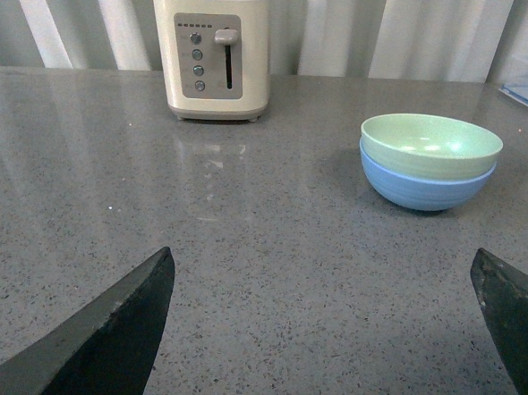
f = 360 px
Operator: Where is the cream-coloured boxy appliance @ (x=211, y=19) left-right relative to the gripper fingers, and how far? No need to be exact.
Robot: Left by 102 millimeters
Operator: gripper pushed 300 millimeters where it points... still short of the cream-coloured boxy appliance?
Robot: Yep
Operator: up/down in my cam frame to face the cream-coloured boxy appliance
Robot: Up
